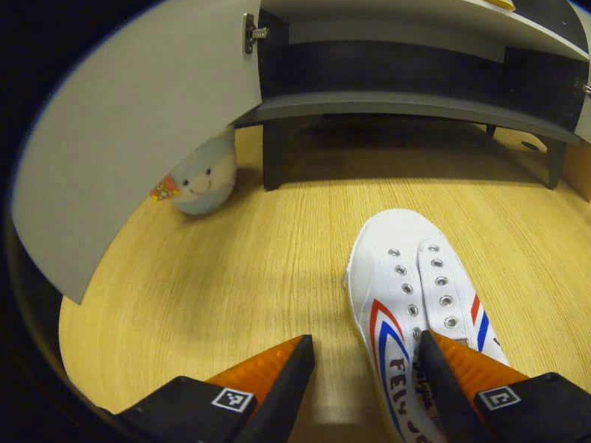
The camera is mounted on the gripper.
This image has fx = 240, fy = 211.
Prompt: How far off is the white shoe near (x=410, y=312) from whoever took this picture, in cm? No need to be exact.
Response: 13 centimeters

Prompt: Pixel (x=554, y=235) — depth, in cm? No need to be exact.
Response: 16 centimeters

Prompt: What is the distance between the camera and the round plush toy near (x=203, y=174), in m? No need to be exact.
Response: 0.26 meters

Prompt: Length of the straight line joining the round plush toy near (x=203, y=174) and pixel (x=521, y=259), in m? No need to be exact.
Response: 0.37 meters

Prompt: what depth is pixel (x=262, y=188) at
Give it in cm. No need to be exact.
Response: 32 centimeters

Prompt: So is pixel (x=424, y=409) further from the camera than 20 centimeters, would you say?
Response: no

